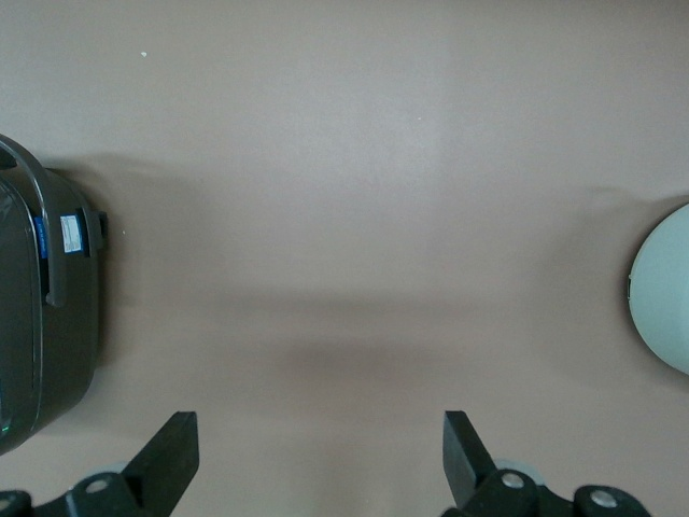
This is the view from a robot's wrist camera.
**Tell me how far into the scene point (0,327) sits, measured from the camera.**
43.6cm

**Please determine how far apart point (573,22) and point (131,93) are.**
58.7cm

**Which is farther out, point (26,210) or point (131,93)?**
point (131,93)

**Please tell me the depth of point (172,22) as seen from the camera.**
54.8cm

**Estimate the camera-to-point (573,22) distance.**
52.7cm

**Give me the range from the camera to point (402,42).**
53.9cm

